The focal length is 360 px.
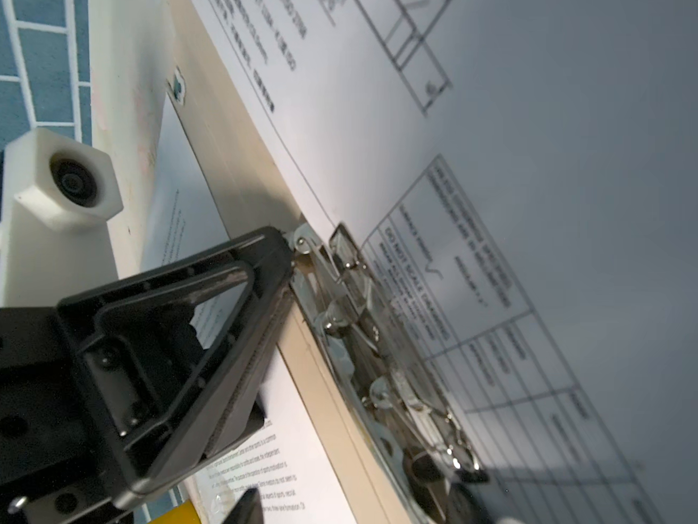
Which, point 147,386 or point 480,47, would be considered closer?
point 480,47

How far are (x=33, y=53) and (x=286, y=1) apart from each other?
1.264 feet

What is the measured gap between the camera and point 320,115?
0.325ft

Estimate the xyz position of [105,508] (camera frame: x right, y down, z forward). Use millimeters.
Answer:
(-79, 75, 110)

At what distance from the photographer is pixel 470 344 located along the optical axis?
0.252 feet

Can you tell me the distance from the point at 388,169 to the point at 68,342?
10.8 cm

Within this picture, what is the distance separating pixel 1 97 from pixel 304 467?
1.503ft

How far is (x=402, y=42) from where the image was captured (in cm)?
7.7

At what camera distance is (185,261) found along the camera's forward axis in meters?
0.117

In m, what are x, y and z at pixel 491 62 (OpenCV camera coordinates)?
(0.024, -0.031, 0.065)

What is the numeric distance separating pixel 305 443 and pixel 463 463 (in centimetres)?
7.9

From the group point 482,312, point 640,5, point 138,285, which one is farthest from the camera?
point 138,285

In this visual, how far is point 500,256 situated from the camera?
69 millimetres

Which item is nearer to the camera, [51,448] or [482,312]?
[482,312]

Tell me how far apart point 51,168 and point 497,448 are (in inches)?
6.90

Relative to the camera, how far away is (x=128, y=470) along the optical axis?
10.0 cm

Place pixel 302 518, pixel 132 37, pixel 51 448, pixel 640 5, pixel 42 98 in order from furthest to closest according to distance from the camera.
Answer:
pixel 42 98 > pixel 132 37 > pixel 302 518 > pixel 51 448 > pixel 640 5

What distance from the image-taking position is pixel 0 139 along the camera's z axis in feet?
1.347

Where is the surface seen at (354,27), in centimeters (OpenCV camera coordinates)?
(0.1, -4.8, 8.5)

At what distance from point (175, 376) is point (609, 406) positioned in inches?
4.79

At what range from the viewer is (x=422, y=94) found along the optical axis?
75mm

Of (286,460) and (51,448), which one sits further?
(286,460)

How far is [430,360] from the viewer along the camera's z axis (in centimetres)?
8.6
